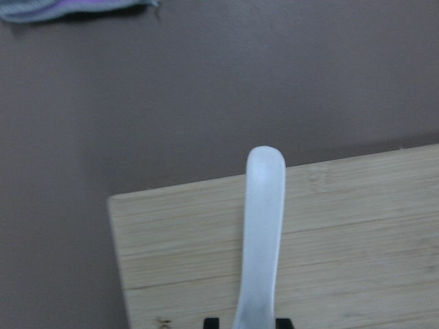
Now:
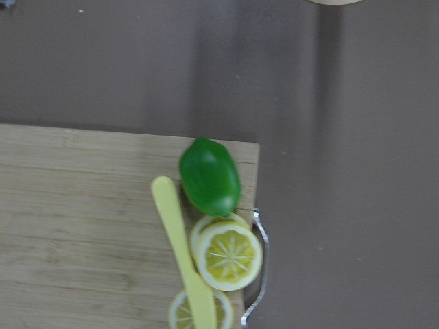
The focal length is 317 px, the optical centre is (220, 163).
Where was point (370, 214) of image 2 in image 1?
out of view
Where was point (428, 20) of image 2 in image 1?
out of view
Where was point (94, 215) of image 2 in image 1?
[392, 281]
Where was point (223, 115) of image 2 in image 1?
out of view
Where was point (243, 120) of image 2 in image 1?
out of view
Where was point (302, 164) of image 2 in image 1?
out of view
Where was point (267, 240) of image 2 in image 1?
out of view
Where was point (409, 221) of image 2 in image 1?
out of view
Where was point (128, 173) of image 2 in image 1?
[424, 208]
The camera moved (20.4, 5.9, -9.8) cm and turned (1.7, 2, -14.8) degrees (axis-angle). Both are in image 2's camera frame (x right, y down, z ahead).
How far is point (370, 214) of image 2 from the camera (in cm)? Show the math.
Match in image 1: out of view, so can't triangulate
Depth by eye ≈ 31.6 cm
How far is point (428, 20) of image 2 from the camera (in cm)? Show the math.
Match in image 1: out of view, so can't triangulate
Depth by eye ≈ 32.6 cm
